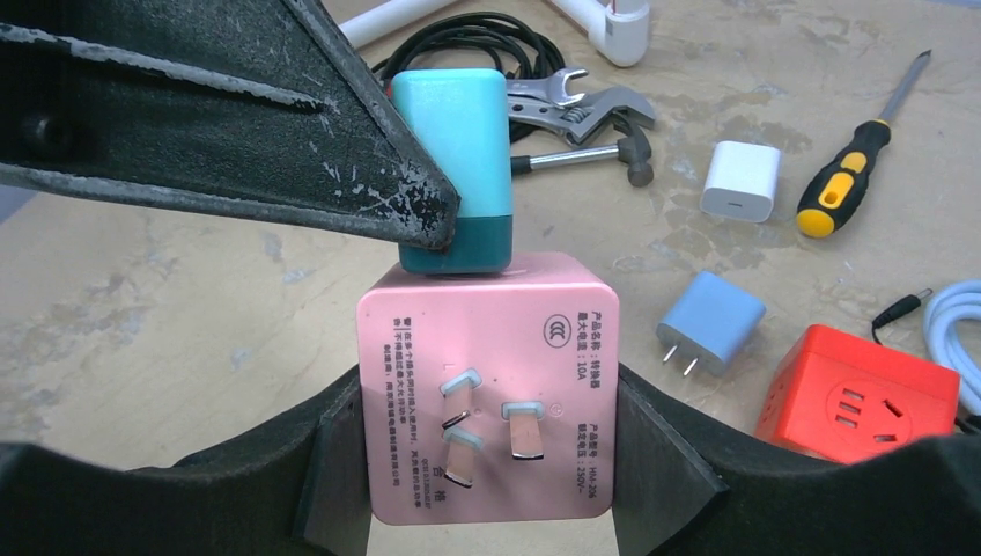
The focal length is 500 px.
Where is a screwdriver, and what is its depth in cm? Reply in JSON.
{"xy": [832, 197], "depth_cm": 29.2}
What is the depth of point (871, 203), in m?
0.316
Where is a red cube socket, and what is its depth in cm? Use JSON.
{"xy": [860, 399], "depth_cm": 20.9}
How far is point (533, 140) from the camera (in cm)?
39.7
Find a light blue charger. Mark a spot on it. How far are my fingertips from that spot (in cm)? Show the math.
Where the fingertips would meet: at (493, 374), depth ≈ 14.8 cm
Light blue charger: at (451, 101), depth ≈ 10.5 cm
Ahead = object depth − fingertip depth = 10.5 − 14.8 = -4.3 cm
Right of the fingertips ≈ -0.8 cm
Down from the fingertips ≈ -6.5 cm
Straight-line distance = √(ahead² + right² + down²) = √((-4.3)² + (-0.8)² + (-6.5)²) = 7.8 cm
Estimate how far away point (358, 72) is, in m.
0.092
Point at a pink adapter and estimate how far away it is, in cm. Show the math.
Pixel: (488, 348)
Opposite edges: (363, 393), (617, 383)
Size in the image = √((617 − 363)² + (393 − 383)²) = 254 px
Real size ≈ 5.8 cm
Depth = focal length × real size ÷ size in the image = 500 × 5.8 ÷ 254 = 11.4 cm
